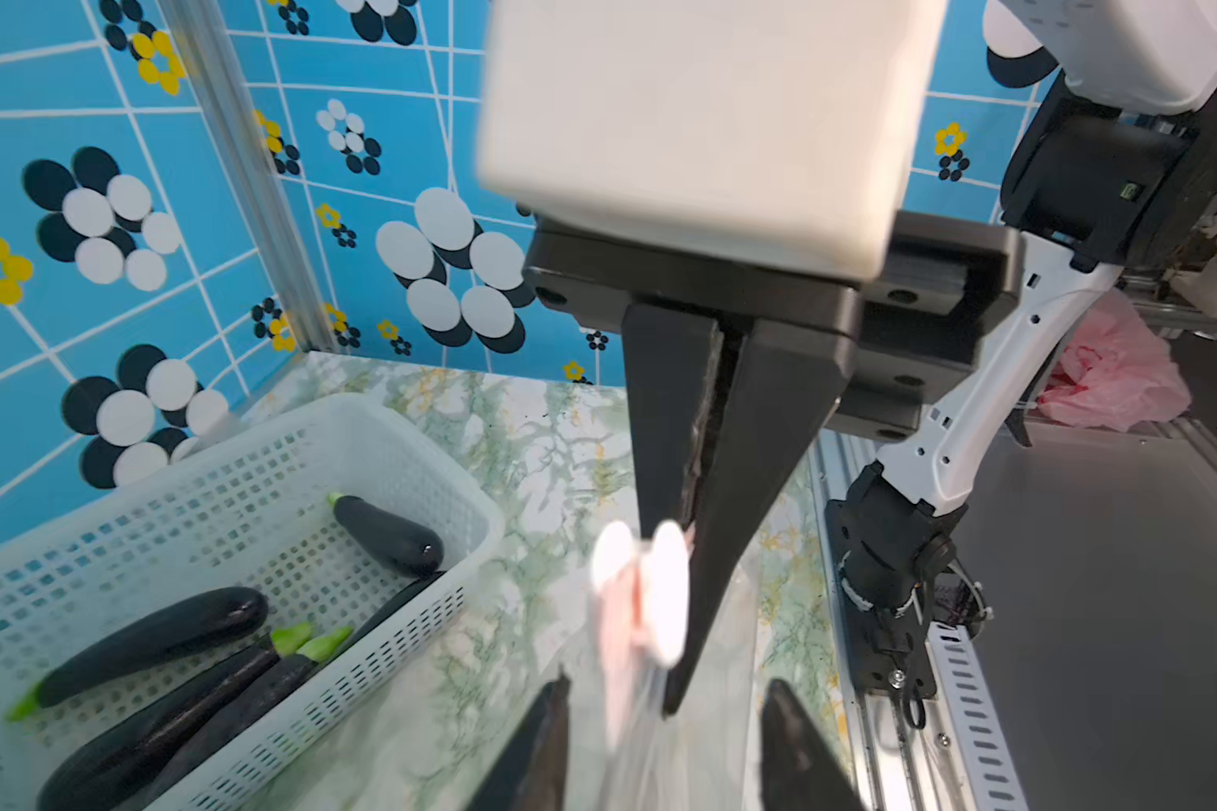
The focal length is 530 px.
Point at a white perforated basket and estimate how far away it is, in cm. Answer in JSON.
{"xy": [227, 519], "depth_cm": 48.9}
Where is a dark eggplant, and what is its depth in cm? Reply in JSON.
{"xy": [401, 542], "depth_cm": 48.1}
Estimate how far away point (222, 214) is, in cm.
65.2
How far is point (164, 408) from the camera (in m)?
0.601
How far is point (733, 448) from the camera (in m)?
0.108
